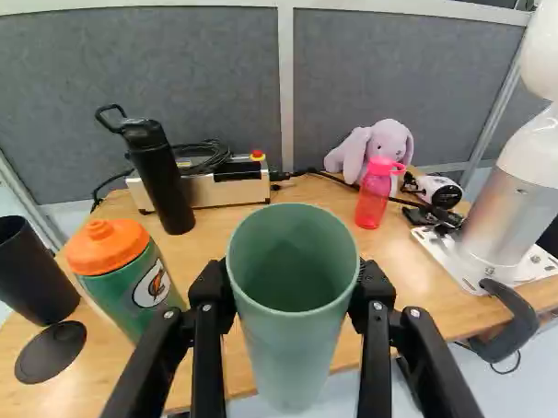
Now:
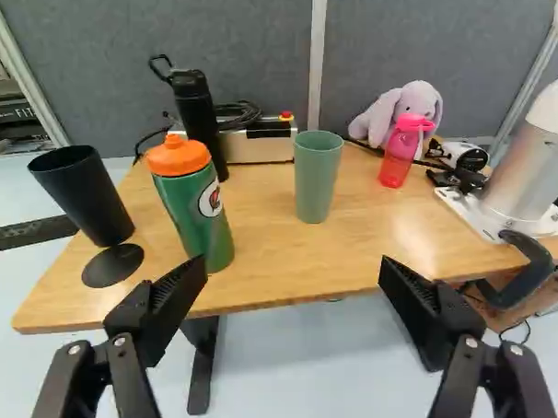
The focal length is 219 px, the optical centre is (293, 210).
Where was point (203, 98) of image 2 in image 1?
[161, 148]
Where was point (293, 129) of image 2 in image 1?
[263, 171]
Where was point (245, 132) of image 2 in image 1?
[212, 175]
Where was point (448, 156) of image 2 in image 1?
[423, 191]
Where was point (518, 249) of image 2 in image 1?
[500, 300]
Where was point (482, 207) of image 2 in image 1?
[461, 251]
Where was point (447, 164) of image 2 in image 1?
[422, 199]
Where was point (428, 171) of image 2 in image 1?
[404, 209]
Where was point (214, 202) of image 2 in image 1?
[155, 289]
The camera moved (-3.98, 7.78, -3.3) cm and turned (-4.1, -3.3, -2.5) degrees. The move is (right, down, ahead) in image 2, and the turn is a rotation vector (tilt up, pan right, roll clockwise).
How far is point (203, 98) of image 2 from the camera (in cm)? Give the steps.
Match in image 1: (161, 148)
Lens distortion: small
Corrected for the turn = (161, 148) rotated by (4.1, 3.3, 2.5) degrees = (178, 128)
Disparity in y = 128 − 98 = 30 px
Pixels from centre = 128 − 210 = -82 px
Depth = (focal length × move down − pixels from centre × move ahead) ÷ disparity = (219 × 7.78 − (-82) × (-3.3)) ÷ 30 = (1703.82 − 270.6) ÷ 30 = 1433.22 ÷ 30 = 47.8 cm
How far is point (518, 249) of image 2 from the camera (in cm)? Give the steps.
Match in image 1: (500, 300)
Lens distortion: too large to triangulate
Depth by eye ≈ 39.9 cm
